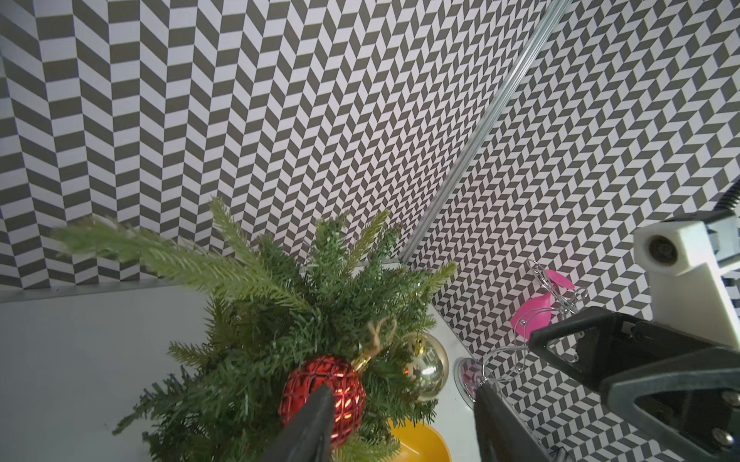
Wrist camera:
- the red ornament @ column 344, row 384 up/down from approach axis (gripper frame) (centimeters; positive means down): 6.0
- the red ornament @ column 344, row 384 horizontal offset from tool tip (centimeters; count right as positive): -2.4
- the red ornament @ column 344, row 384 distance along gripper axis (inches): 1.7
